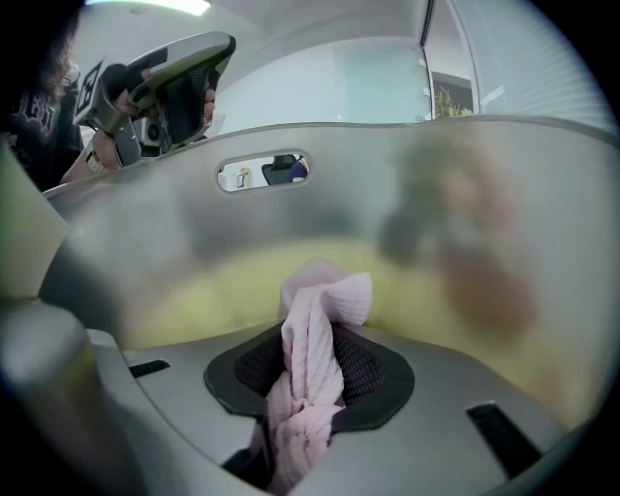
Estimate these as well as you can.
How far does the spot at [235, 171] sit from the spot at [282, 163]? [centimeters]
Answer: Approx. 131.7 centimeters.
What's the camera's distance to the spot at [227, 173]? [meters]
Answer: Approx. 2.316 meters.
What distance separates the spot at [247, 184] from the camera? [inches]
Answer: Approx. 88.7 inches.
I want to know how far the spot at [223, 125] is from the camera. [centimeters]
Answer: Approx. 186.4 centimeters.
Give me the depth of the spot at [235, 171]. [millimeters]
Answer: Approx. 2224 millimeters.
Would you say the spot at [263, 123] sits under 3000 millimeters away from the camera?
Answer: Yes.
